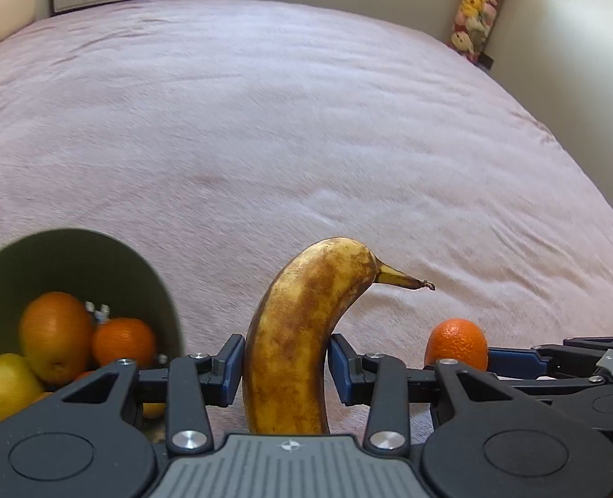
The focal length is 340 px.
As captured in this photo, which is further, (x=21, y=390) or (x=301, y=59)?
(x=301, y=59)

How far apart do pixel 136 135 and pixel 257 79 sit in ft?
0.842

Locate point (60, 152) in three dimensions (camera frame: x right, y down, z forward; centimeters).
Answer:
(-32.0, -13.1, 34.4)

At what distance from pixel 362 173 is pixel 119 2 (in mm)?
1770

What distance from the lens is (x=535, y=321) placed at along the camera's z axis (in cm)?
30.7

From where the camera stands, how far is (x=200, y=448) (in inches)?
2.20

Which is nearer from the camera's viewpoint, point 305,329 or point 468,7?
point 305,329

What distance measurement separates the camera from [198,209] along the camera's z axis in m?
0.324

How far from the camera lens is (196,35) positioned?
70.1cm

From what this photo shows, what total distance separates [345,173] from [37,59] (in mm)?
878

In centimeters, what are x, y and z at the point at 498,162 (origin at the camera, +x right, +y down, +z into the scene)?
(34.8, -15.9, 52.7)

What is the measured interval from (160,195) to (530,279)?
436mm

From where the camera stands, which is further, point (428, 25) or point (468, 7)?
point (428, 25)

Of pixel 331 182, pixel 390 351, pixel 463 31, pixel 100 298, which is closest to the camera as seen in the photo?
pixel 100 298

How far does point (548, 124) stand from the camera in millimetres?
1489

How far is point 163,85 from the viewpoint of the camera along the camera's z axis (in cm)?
49.3

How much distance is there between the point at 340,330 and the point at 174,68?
575 mm

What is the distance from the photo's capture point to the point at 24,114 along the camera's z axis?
39.6 cm

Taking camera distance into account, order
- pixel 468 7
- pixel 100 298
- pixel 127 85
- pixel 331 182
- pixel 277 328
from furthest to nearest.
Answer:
pixel 468 7 > pixel 127 85 > pixel 331 182 > pixel 100 298 > pixel 277 328

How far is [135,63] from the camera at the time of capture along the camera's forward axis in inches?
21.54

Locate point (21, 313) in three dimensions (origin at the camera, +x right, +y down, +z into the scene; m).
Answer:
(-0.222, 0.048, 0.189)

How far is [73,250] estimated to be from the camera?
19.3 cm

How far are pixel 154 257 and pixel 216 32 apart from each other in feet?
2.409
